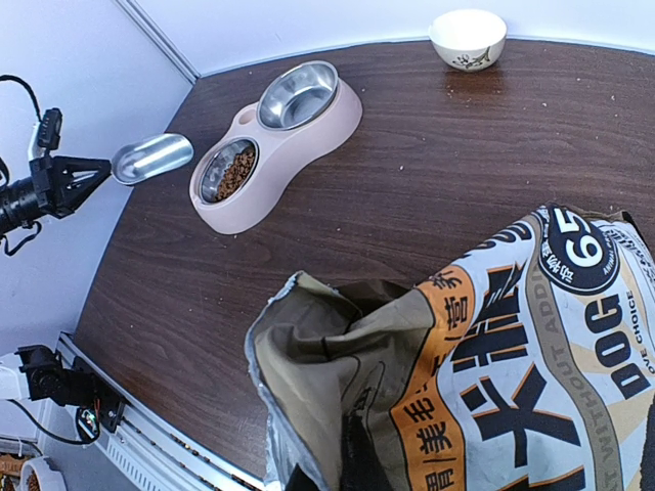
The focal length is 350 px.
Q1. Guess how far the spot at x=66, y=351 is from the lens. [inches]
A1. 22.1in.

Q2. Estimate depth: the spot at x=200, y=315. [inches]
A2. 18.0in.

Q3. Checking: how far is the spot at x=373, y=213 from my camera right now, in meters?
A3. 0.419m.

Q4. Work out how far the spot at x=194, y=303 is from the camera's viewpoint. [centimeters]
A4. 47.0cm.

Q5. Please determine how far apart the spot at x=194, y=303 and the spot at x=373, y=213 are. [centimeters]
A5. 28.1cm.

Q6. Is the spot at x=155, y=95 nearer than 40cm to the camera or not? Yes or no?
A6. No.

